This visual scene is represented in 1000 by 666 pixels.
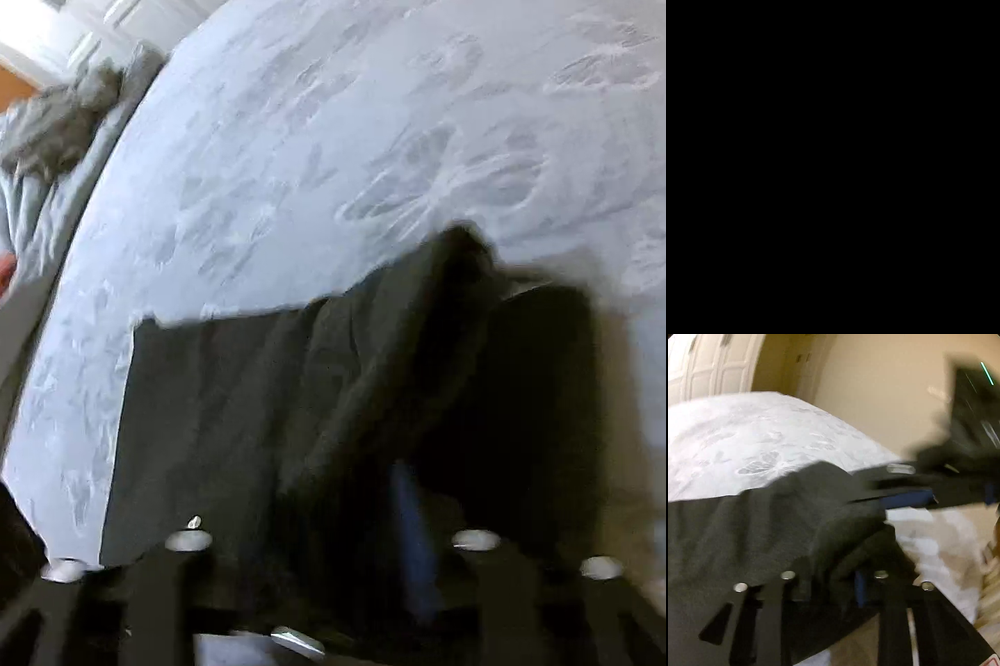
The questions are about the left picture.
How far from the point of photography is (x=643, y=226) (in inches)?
6.53

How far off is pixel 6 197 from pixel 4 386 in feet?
2.438

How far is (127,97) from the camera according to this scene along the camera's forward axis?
3.569ft

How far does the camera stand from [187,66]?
2.938 feet

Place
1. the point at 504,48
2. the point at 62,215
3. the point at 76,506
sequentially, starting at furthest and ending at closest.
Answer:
1. the point at 62,215
2. the point at 76,506
3. the point at 504,48

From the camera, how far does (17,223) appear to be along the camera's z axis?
0.985 meters

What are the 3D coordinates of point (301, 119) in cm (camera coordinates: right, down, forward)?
(-3.1, -21.4, 39.1)

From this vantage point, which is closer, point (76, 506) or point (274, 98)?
point (76, 506)

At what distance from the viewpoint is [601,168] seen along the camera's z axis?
0.189 m

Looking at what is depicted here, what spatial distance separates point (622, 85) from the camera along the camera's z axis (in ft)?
0.638

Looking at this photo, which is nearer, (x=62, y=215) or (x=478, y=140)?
(x=478, y=140)

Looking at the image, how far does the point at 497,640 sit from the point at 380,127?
1.103ft

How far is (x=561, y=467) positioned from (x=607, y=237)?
0.377 ft

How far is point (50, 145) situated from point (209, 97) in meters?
0.826

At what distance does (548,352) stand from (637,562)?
0.097 m

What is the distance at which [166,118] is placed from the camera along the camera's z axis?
2.420ft

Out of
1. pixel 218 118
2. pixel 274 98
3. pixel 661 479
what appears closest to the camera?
pixel 661 479

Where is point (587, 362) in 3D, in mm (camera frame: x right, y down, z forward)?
(107, 11, 157)

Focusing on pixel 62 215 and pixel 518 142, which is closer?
pixel 518 142

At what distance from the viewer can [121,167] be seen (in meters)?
0.807

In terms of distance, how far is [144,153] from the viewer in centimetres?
71.8

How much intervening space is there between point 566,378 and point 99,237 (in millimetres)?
739

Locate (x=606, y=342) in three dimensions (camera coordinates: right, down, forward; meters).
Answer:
(0.120, 0.003, 0.161)
